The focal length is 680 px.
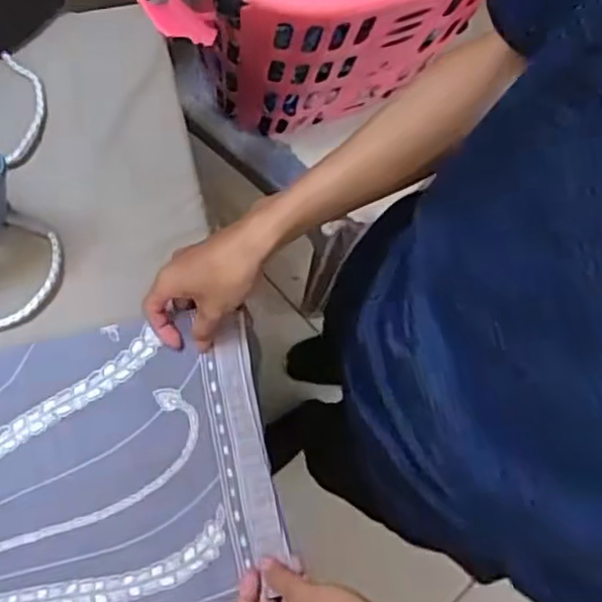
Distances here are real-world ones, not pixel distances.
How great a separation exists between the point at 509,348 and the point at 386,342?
0.556 ft

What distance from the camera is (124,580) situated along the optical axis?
0.569 m

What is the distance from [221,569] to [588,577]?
0.291 m

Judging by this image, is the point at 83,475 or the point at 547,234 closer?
the point at 547,234

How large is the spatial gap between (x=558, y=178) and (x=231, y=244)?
0.831 feet

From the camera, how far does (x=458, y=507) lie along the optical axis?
52.8cm

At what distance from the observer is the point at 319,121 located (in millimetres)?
1027

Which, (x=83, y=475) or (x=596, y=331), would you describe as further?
(x=83, y=475)

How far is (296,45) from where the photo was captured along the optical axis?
73.9 cm

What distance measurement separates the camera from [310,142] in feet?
3.460

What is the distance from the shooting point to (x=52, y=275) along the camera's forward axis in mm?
599

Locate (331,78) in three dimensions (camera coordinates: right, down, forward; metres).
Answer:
(0.039, -0.290, 0.857)

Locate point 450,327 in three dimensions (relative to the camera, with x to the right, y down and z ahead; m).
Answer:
(0.092, 0.013, 0.451)

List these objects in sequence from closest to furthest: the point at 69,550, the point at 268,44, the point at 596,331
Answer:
the point at 596,331 → the point at 69,550 → the point at 268,44

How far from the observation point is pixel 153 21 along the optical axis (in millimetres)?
653

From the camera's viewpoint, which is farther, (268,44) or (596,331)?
(268,44)

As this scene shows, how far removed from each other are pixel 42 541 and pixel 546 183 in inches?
18.18

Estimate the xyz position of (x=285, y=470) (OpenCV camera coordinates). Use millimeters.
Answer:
(-38, 317, 1403)

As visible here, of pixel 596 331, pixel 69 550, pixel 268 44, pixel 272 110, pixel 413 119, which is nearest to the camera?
pixel 596 331

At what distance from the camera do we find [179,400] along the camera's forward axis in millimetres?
598

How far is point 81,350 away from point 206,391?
4.50 inches

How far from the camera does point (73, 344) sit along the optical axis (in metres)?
0.592
